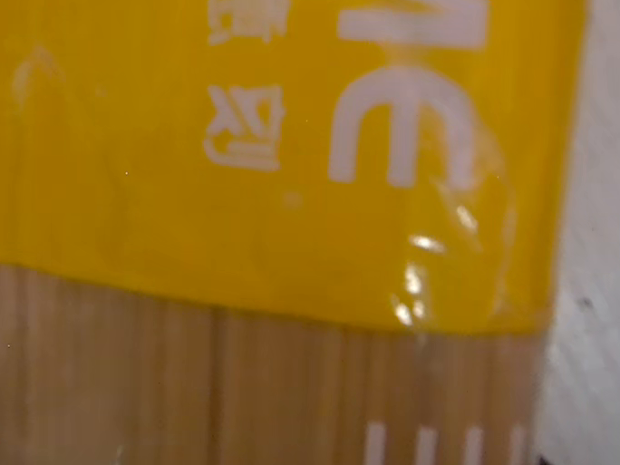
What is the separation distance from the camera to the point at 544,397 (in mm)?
110

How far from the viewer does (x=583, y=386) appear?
11.1cm

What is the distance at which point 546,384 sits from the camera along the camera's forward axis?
10.9cm

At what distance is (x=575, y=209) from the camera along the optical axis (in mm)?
101

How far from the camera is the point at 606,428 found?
0.370 ft

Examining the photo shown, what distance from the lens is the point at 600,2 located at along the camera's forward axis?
93 millimetres

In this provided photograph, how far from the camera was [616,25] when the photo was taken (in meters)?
0.095

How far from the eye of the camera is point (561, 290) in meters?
0.105
